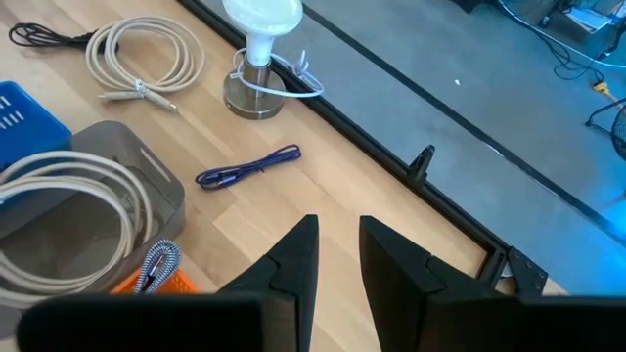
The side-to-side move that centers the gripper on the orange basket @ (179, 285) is 14.7 centimetres left.
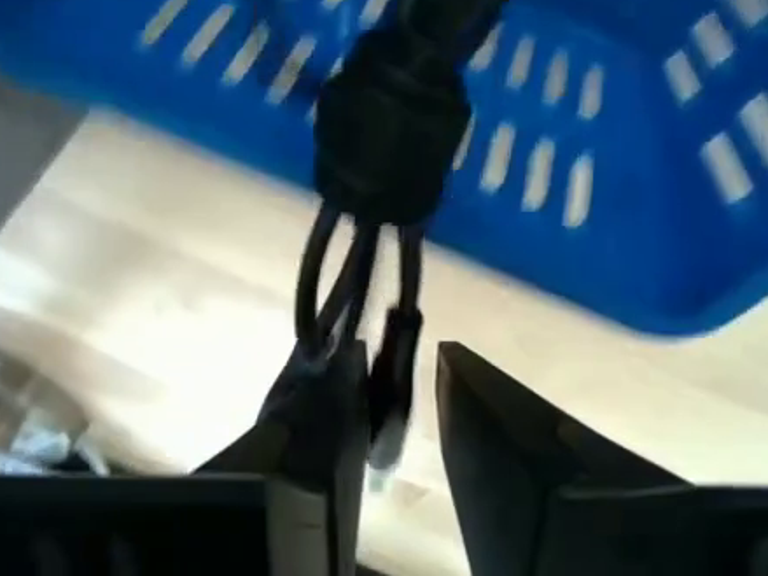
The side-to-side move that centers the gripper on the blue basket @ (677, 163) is 4.3 centimetres right.
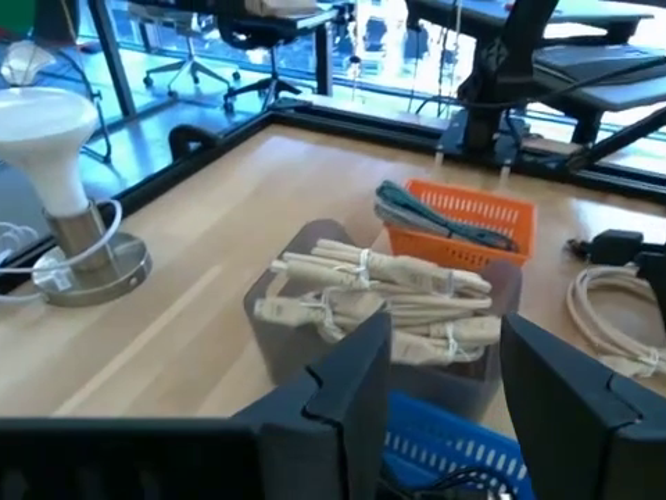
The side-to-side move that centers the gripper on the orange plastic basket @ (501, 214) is 10.4 centimetres right.
